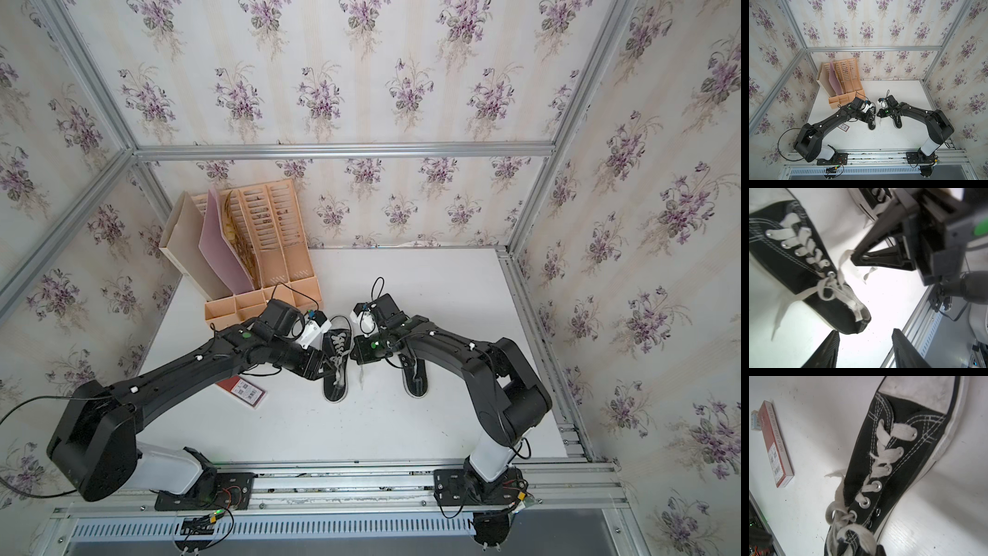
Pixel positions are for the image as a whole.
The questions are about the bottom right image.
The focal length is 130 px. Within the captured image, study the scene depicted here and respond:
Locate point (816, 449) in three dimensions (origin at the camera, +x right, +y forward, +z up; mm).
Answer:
(-89, 233, 26)

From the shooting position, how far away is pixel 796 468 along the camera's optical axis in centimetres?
26.6

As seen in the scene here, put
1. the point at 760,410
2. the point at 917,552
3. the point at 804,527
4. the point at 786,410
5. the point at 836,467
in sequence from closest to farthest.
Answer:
the point at 917,552
the point at 836,467
the point at 804,527
the point at 786,410
the point at 760,410

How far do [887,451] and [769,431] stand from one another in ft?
1.01

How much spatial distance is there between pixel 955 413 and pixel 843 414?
145mm

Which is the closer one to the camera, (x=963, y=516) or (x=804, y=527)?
(x=963, y=516)

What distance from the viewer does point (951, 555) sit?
0.12 m

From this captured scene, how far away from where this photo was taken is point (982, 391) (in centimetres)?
11.4

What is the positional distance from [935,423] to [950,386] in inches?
0.95

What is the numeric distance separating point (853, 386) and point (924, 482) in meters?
0.15

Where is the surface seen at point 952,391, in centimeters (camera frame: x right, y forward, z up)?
(6.0, 9.9, 4.9)

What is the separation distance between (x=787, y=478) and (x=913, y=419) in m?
0.26

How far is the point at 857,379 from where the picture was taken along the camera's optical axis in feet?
0.61

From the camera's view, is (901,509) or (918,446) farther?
(901,509)

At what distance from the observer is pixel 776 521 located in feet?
1.01

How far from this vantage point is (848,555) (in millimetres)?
125

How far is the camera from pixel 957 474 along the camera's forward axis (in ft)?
0.40

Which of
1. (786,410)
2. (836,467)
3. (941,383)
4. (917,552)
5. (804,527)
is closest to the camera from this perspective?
(941,383)

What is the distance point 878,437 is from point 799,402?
216 millimetres

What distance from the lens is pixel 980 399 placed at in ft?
0.38

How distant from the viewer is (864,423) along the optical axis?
0.485 ft

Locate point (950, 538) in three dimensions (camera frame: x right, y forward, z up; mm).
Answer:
(78, 122, -64)

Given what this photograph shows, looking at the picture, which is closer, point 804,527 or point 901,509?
point 901,509
